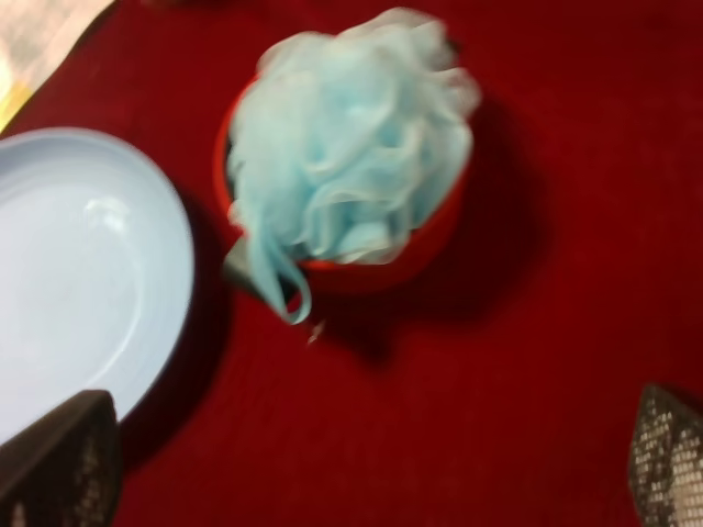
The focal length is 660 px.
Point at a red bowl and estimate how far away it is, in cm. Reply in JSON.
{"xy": [438, 230], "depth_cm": 36.9}
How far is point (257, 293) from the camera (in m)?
0.370
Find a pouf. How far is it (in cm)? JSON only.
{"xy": [353, 142], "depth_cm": 31.5}
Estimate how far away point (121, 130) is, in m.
0.487
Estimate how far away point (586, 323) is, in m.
0.386
